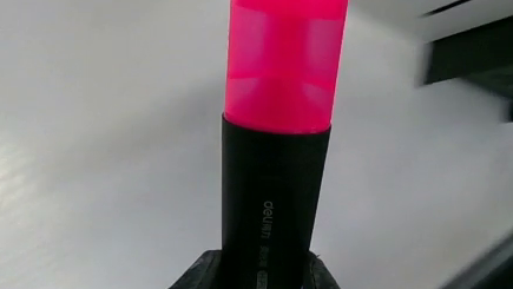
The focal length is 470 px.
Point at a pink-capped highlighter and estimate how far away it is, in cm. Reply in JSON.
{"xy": [285, 21], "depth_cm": 9.7}
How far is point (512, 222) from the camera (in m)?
0.42
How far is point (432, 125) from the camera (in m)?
0.36
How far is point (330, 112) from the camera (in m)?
0.12
